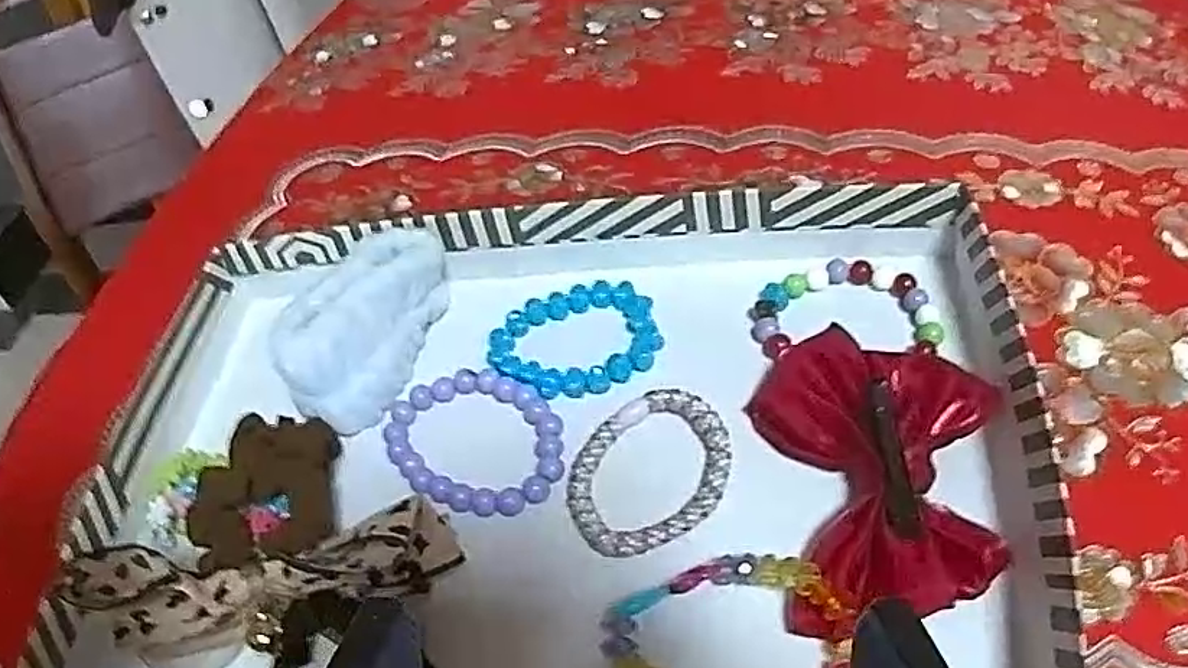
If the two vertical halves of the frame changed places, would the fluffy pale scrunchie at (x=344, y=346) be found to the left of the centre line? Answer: no
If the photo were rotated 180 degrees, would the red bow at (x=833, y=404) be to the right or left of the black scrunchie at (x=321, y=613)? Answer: left
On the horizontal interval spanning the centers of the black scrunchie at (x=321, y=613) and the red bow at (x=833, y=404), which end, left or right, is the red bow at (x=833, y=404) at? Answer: right
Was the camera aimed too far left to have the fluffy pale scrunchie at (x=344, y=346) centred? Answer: no
